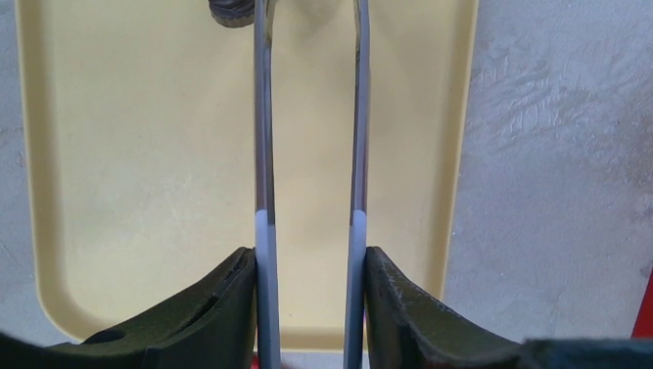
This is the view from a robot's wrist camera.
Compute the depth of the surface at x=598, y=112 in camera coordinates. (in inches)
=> 9.2 in
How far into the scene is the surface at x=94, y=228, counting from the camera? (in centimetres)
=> 23.2 cm
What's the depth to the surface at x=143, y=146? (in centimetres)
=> 22.5 cm
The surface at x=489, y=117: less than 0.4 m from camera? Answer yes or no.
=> Yes
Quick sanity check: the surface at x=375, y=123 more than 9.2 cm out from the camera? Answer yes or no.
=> Yes
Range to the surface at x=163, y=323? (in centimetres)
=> 7.9 cm
